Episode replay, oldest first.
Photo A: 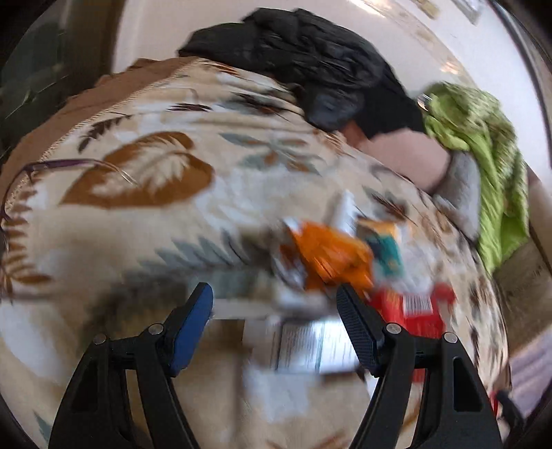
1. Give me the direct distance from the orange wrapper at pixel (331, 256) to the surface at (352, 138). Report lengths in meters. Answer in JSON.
{"answer_m": 0.516}
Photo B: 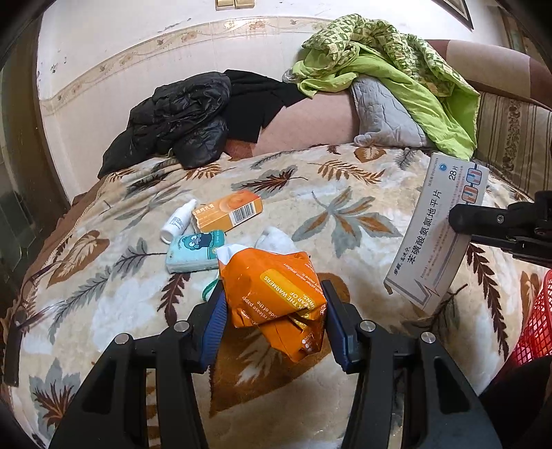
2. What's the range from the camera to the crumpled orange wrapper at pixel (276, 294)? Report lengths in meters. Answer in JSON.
{"answer_m": 0.096}
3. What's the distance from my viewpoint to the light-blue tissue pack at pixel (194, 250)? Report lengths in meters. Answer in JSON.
{"answer_m": 0.236}
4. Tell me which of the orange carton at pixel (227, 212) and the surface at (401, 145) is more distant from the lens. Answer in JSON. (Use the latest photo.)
{"answer": "surface at (401, 145)"}
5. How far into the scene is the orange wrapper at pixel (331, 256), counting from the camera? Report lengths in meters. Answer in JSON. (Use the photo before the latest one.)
{"answer_m": 0.135}
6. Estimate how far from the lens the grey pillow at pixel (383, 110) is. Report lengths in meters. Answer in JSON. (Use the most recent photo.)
{"answer_m": 0.538}
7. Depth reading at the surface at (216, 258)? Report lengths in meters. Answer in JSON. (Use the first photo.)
{"answer_m": 0.165}
